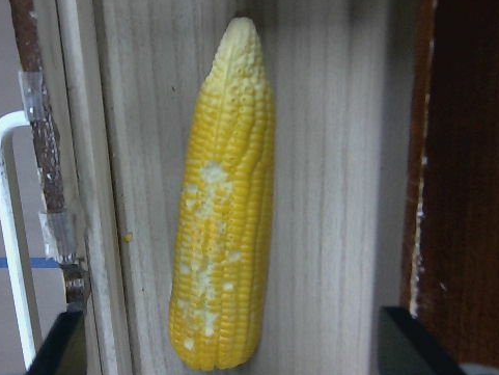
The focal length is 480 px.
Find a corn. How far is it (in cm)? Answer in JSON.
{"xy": [225, 208], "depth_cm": 23.5}
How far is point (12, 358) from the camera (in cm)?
42.8
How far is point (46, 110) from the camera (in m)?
0.200
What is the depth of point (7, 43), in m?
0.372
